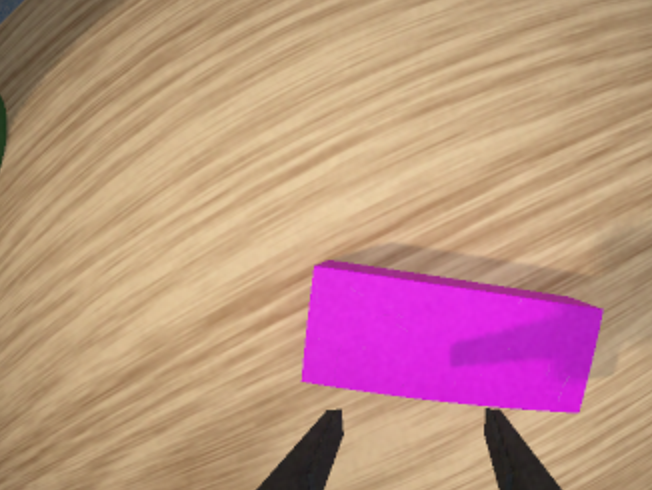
how far the point at (351, 141) from the block at (447, 339)
Approx. 10.3 centimeters.

Checking: how far is the point at (177, 409) from my camera right now?
Approx. 22.0 centimeters.

Of the block at (447, 339) and the point at (45, 17), which has the smaller depth?
The block at (447, 339).

So how far away from us is the point at (493, 199) in this picture?
Approx. 19.1 centimeters.

How far does the camera sit from the point at (429, 343)?
Approx. 16.0 centimeters.

Need depth of the point at (351, 141) from the camera.
Approx. 20.1 centimeters.

